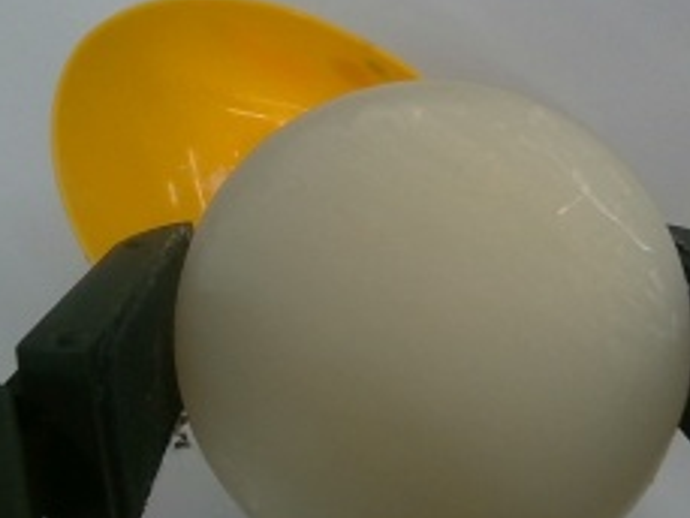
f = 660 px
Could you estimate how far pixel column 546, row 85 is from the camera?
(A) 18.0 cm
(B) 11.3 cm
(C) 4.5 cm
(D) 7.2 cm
A
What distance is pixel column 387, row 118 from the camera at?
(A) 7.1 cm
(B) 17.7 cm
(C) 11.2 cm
A
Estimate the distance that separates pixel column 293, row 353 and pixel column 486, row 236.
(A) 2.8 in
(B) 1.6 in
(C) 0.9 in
C
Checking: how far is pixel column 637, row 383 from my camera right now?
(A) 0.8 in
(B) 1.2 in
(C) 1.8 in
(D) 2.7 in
D
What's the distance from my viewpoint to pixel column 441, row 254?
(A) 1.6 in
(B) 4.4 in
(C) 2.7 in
C
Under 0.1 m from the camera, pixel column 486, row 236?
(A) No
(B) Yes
B
